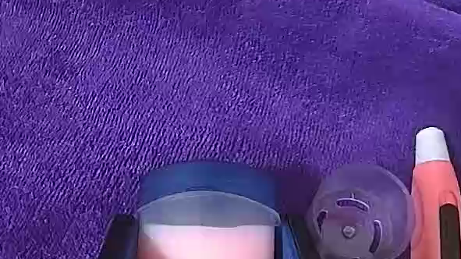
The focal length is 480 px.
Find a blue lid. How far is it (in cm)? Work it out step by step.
Pixel: (223, 177)
Edge pixels: (141, 184), (276, 186)
Span in the image = sqrt((276 - 141)^2 + (186 - 184)^2) = 135 px
Actual span: about 3.4 cm
Depth = focal length * actual span / span in the image = 480 * 3.4 / 135 = 12.1 cm
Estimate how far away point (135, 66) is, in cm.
15.0
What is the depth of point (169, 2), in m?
0.14
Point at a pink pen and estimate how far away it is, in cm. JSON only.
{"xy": [440, 247], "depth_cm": 10.8}
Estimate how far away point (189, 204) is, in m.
0.11
